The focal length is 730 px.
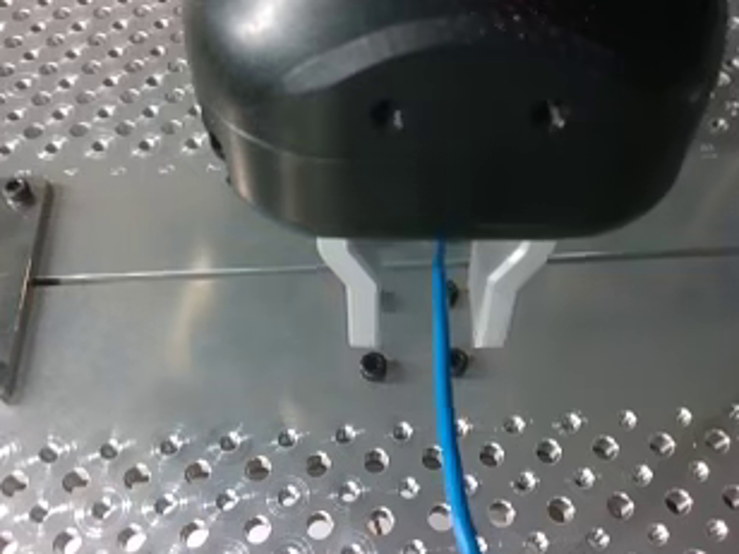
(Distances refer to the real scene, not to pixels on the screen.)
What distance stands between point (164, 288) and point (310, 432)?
0.083m

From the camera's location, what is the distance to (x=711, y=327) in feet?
0.919

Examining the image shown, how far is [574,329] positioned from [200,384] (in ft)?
0.465

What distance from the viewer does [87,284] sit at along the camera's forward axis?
11.22 inches

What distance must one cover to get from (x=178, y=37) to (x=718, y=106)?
0.858 ft

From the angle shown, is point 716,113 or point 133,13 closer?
point 716,113

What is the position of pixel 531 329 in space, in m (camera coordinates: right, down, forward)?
(0.062, 0.020, 0.278)

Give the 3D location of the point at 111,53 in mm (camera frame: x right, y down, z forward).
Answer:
(-125, -108, 358)

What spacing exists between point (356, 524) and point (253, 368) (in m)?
0.068

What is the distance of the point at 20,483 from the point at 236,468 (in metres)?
0.071

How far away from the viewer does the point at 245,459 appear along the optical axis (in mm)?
248

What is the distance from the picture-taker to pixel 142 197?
309mm

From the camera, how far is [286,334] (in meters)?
0.275

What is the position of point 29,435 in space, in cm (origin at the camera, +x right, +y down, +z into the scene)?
(-11.7, 5.5, 25.2)

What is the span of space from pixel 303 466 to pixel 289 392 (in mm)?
28

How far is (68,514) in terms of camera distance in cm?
23.7

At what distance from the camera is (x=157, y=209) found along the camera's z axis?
0.305m

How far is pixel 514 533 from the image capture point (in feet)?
0.774

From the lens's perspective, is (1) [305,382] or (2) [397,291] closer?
(1) [305,382]

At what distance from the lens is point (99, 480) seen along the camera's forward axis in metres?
0.243

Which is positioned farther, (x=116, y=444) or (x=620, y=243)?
(x=620, y=243)

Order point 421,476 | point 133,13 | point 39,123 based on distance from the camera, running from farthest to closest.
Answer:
point 133,13 > point 39,123 > point 421,476

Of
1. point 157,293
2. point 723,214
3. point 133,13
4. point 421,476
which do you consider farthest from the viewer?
point 133,13
